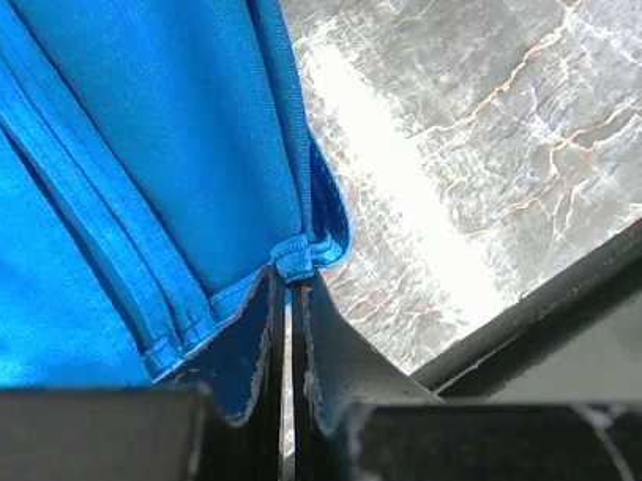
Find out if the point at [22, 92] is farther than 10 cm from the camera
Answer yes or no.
Yes

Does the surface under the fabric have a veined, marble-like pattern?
Yes, it does.

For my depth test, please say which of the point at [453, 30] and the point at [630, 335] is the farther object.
The point at [630, 335]

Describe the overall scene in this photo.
A dark two-fingered gripper reaches in from the bottom of the view, with its tips at the hemmed edge of a piece of bright blue fabric. The fabric lies on a shiny grey marble-patterned surface with pale and brownish veins. A dark edge runs diagonally at the lower right, with a plain grey area beyond it.

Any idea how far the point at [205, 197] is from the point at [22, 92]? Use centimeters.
6.0 cm

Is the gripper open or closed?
The gripper is closed or very nearly closed, with its fingertips close together at the fabric's edge.

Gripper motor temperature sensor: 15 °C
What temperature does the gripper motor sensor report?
15 °C

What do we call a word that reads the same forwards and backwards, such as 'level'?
Such a word is called a palindrome.

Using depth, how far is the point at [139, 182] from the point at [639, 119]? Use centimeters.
16.5 cm

